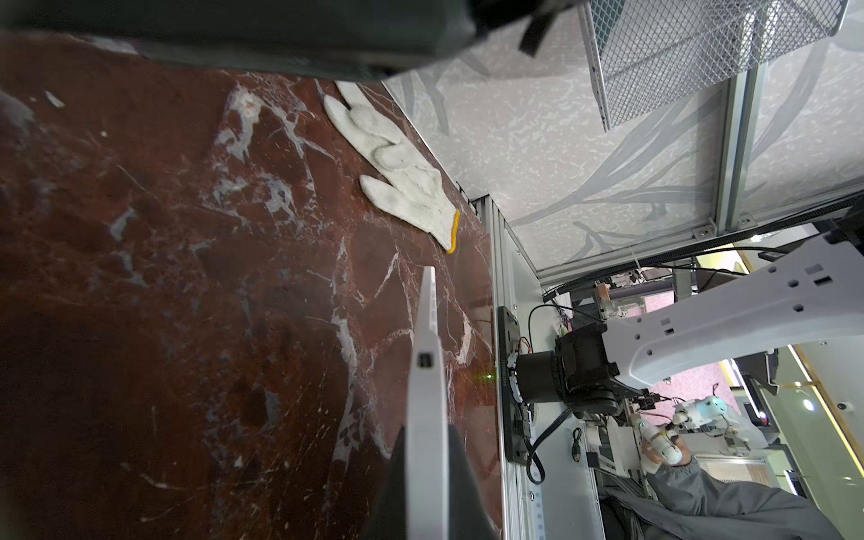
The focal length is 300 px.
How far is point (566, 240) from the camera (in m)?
0.687
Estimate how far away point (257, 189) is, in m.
0.184
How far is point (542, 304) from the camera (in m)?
0.714
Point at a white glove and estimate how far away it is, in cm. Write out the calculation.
Pixel: (415, 199)
Edges: (324, 100), (455, 239)
Apparent span = √((455 − 324)² + (239 − 100)²) = 191 px
Real span ≈ 20.5 cm
Depth = focal length × real span / apparent span = 300 × 20.5 / 191 = 32.2 cm
